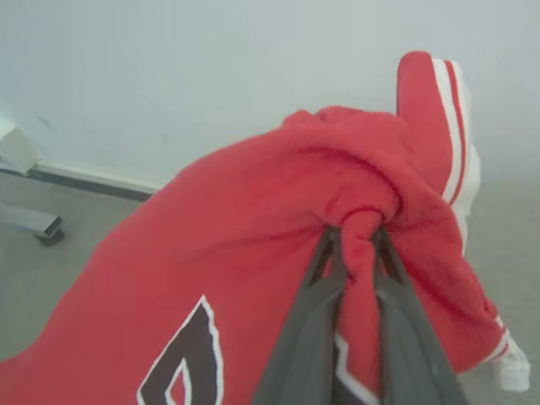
Operator: From the camera's point of view, is the small white box at pixel 7,144 more than 1.5 m away? Reply YES or NO.
Robot: NO
Operator: From the camera's point of view, is the surface at 107,6 more than 1 m away? Reply YES or NO.
Robot: NO
Operator: From the camera's point of view, is the surface at 521,401 more than 0.08 m away? Reply YES or NO.
Robot: YES
Operator: From the camera's point of view, is the surface at 48,79 more than 0.34 m away? Reply YES or NO.
Robot: YES
Operator: From the camera's point of view, is the surface at 506,403 more than 0.3 m away? Reply YES or NO.
Robot: NO
Operator: From the camera's point of view, is the surface at 117,127 more than 1.2 m away? Reply YES or NO.
Robot: NO
Operator: Which is closest to the camera between the surface at 38,179 and the surface at 478,102?
Robot: surface at 478,102
